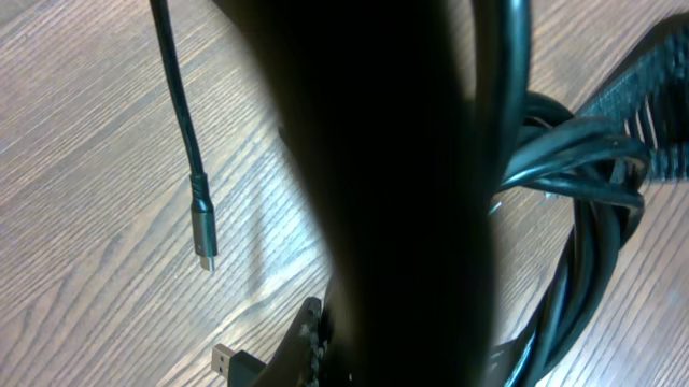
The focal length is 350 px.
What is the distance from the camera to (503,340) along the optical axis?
0.947 ft

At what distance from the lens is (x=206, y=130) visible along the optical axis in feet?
1.076

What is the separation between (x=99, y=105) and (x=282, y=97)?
6.90 inches

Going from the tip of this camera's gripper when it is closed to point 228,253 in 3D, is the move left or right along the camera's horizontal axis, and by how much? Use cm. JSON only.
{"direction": "left", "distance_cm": 9.9}

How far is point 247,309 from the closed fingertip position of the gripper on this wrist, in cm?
21.9

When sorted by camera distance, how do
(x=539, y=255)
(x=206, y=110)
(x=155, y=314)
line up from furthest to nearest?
(x=206, y=110) > (x=539, y=255) > (x=155, y=314)

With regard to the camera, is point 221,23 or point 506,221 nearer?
point 506,221

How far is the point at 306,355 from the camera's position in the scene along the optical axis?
0.065 m

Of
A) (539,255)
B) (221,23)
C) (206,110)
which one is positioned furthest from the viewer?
(221,23)

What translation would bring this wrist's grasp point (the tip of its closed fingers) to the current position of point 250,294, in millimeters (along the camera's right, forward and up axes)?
(-79, 197, -50)

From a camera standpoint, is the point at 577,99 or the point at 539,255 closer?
the point at 539,255

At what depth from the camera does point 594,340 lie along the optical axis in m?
0.291

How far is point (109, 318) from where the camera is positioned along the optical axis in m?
0.284

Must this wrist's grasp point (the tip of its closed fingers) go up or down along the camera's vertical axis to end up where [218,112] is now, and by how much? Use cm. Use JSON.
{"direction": "up", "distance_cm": 11.2}

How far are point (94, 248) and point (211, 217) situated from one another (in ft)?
0.335

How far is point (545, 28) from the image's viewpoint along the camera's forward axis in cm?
36.9

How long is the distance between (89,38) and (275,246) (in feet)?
0.942

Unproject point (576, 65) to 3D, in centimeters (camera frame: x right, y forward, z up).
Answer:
(23.9, 35.8, 13.4)

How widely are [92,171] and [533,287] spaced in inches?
15.98

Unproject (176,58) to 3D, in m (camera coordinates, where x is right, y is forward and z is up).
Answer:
(-0.169, 0.347, 0.135)

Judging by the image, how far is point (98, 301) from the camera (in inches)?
11.29

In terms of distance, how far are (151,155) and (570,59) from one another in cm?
42.7

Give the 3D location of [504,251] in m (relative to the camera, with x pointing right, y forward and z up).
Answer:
(0.140, 0.308, -0.050)

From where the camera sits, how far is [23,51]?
1.127 feet

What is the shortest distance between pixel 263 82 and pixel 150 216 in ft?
0.532

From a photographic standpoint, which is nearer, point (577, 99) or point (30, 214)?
point (30, 214)

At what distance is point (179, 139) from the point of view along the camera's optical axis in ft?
1.066
